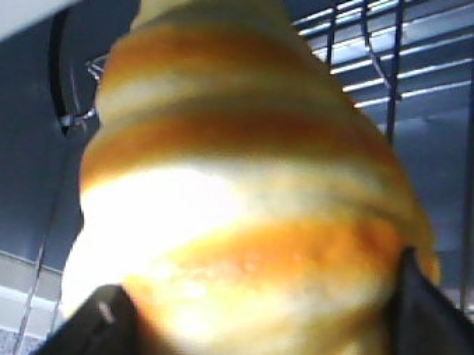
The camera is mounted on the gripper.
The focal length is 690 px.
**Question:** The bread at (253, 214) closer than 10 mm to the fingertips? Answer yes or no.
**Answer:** No

